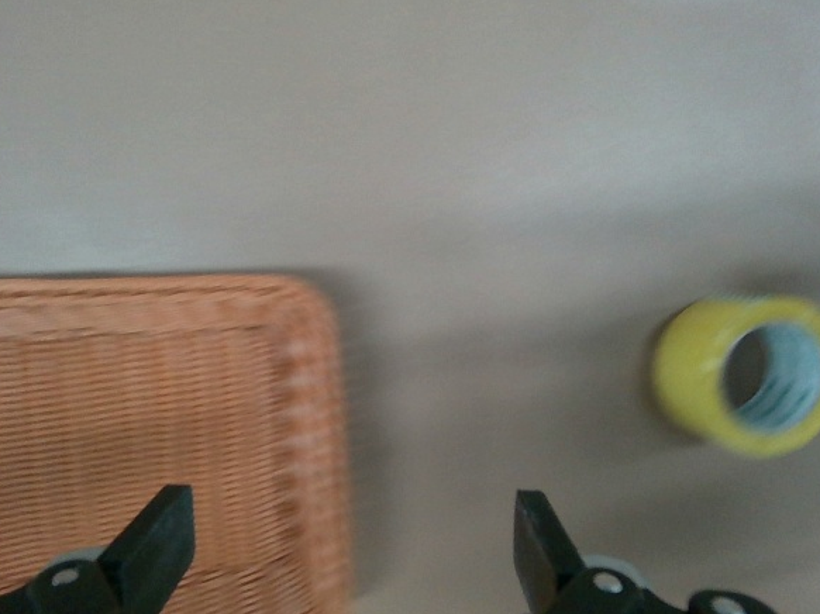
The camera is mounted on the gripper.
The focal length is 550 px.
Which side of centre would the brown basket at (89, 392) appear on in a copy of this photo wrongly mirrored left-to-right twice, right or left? left
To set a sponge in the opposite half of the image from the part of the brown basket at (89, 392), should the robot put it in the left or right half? right
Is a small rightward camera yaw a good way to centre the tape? yes
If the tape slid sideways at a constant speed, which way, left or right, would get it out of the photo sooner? right
